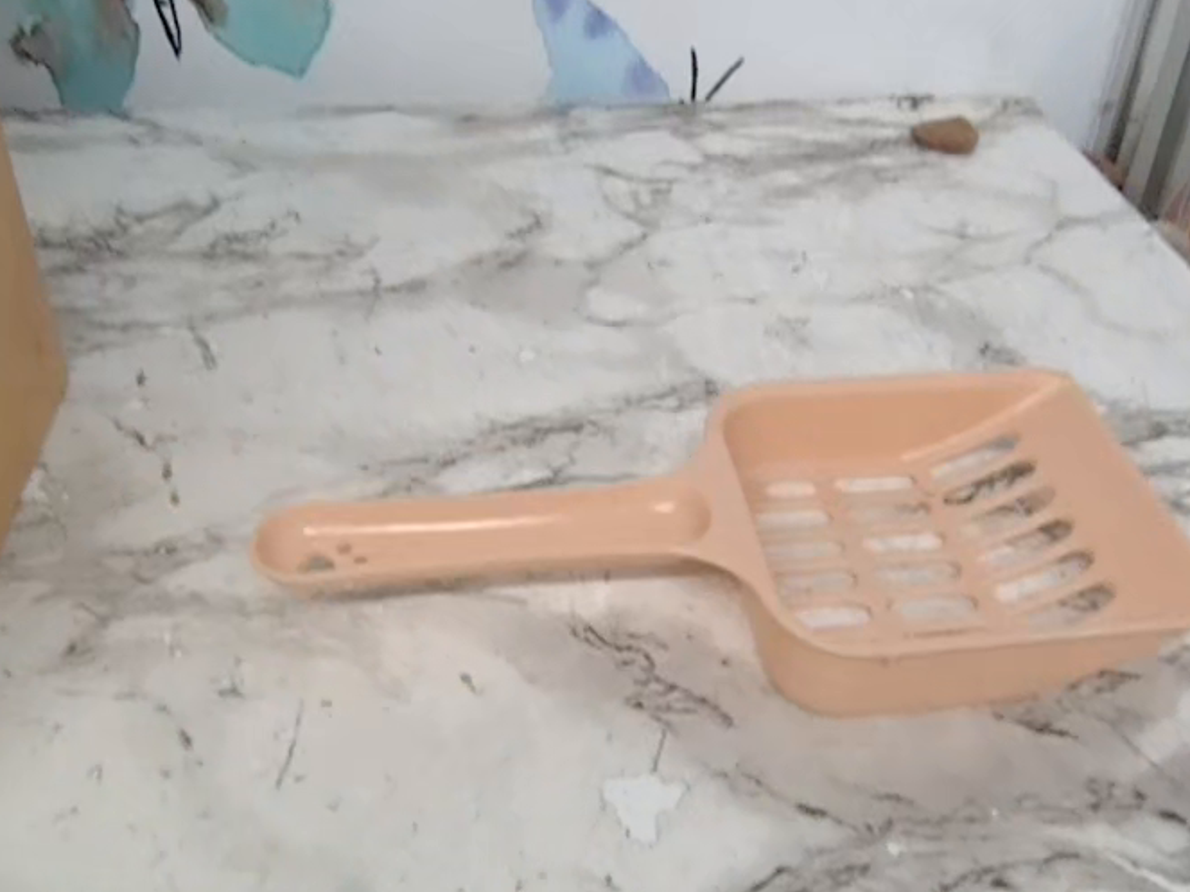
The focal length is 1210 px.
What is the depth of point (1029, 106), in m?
0.496
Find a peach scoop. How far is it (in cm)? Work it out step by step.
Pixel: (875, 548)
Opposite edges: (276, 584), (1180, 527)
Apparent span = √((1180 - 276)² + (584 - 527)²) = 906 px
True span ≈ 19.2 cm
Distance from the camera = focal length · true span / apparent span = 1210 · 19.2 / 906 = 25.6 cm
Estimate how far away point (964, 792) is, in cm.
23.7
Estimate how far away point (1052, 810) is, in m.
0.236
